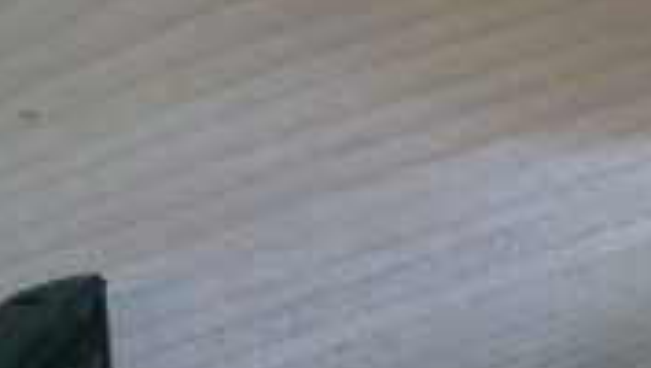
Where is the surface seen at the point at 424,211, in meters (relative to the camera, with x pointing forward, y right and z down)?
(0.119, 0.015, 0.004)

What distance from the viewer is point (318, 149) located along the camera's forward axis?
4.93 inches

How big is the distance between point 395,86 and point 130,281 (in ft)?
0.172

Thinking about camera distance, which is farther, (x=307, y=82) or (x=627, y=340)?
(x=307, y=82)

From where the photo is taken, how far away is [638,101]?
0.131m

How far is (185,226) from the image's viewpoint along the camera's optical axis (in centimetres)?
11.8

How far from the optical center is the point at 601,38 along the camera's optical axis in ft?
0.453

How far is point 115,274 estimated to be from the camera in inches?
4.47

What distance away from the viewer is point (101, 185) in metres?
0.121

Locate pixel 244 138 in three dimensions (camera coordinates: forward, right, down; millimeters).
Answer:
(126, -13, -7)

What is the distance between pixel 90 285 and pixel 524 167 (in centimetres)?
6.9

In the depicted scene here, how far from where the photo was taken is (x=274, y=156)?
0.125m

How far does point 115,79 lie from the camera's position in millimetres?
133

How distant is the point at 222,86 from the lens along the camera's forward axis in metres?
0.132

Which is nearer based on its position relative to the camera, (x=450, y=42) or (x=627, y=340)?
(x=627, y=340)

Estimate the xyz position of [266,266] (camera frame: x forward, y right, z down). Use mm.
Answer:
(114, -8, 12)

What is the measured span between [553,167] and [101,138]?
7.0cm

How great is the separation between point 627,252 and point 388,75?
0.047m

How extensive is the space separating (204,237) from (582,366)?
56 millimetres

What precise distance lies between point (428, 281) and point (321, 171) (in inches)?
0.95
